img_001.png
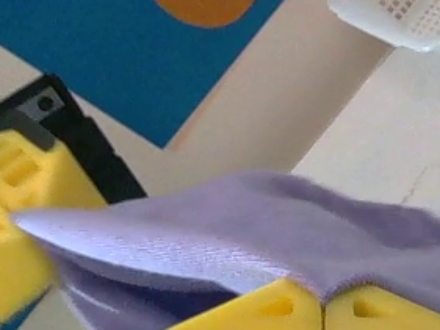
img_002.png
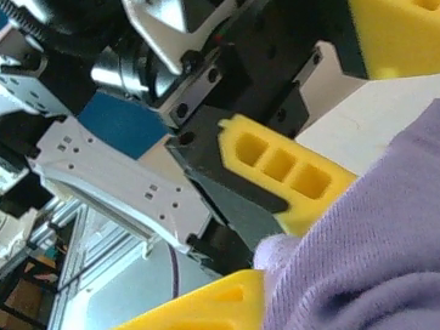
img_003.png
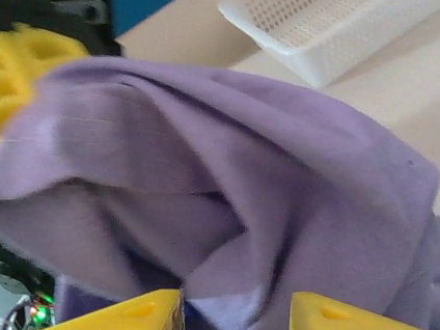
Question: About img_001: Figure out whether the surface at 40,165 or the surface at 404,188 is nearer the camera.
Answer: surface at 40,165

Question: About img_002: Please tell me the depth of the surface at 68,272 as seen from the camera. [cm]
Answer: 111.1

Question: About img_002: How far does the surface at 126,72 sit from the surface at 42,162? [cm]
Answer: 30.7

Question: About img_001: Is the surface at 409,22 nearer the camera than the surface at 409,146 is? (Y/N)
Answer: N

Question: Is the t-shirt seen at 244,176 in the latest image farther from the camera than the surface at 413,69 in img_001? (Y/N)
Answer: N

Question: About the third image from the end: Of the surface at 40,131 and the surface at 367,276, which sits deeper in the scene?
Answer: surface at 40,131

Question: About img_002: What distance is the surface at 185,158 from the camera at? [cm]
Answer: 16.1

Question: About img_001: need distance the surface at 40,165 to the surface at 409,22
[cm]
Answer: 63.2

